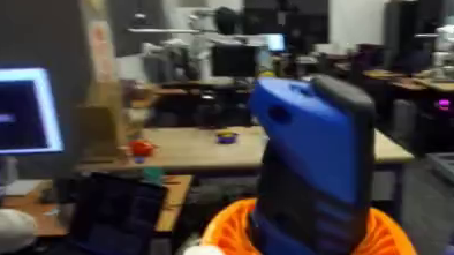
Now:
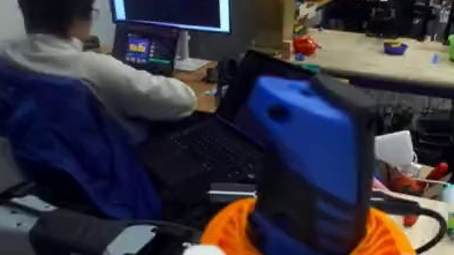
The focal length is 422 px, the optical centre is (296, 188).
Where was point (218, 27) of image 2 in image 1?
[47, 147]
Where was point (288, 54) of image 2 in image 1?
[126, 159]
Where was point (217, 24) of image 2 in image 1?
[45, 145]
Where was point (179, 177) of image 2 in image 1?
out of view
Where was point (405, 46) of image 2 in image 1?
[235, 134]
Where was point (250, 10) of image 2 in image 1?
[79, 124]
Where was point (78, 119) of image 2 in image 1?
out of view
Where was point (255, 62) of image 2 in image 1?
[98, 183]
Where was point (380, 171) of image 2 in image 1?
out of view
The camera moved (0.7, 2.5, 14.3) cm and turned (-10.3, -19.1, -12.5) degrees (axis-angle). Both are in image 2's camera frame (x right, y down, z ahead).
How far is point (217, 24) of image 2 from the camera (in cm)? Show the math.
Same point in image 1: (45, 145)
Lens distortion: small
Without the rotation = (45, 145) rotated by (10.3, 19.1, 12.5) degrees = (223, 41)
Disparity in y = 41 - 24 = 17 px
Pixels from centre = 41 - 188 = -147 px
Depth = (focal length * move down - pixels from centre * move ahead) / disparity = (422 * 2.5 - (-147) * 14.3) / 17 = (1055 - (-2102.1)) / 17 = 3157.1 / 17 = 185.7 cm
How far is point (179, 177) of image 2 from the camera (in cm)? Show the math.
Same point in image 1: out of view, so can't triangulate
Estimated depth: about 95.2 cm
